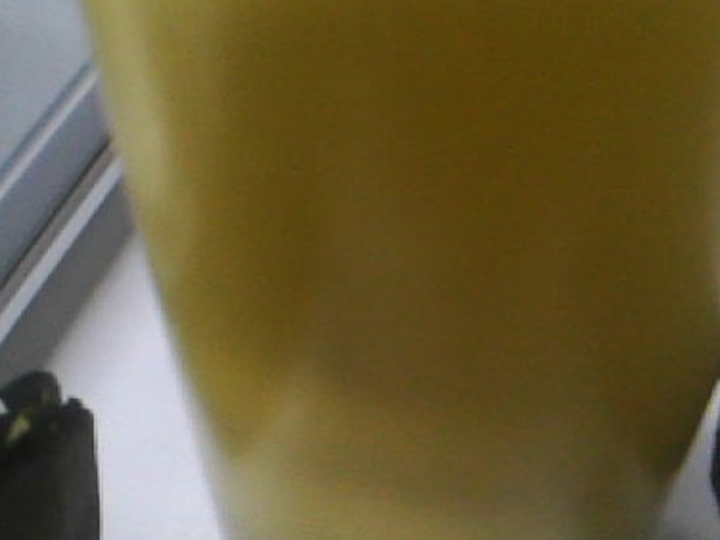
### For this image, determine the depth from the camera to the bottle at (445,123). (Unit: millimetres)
64

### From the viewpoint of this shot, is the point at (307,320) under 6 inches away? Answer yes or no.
yes

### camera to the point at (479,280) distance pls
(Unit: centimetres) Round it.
7

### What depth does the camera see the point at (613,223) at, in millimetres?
75

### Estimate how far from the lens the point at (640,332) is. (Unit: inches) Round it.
3

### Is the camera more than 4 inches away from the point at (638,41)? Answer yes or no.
no

